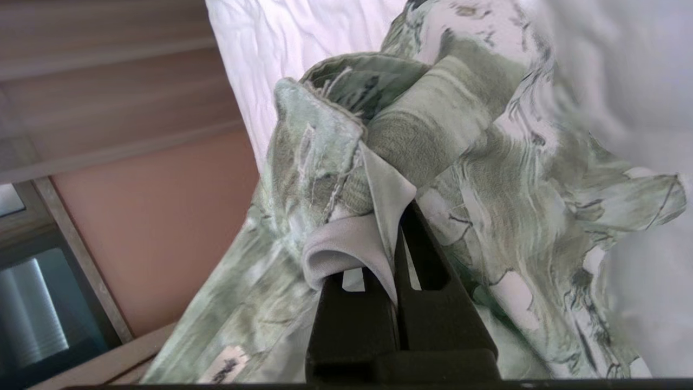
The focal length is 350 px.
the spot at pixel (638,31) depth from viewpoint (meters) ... 0.2
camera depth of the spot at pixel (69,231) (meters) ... 1.3
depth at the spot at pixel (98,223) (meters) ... 1.3
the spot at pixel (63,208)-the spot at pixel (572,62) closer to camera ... spot at pixel (572,62)
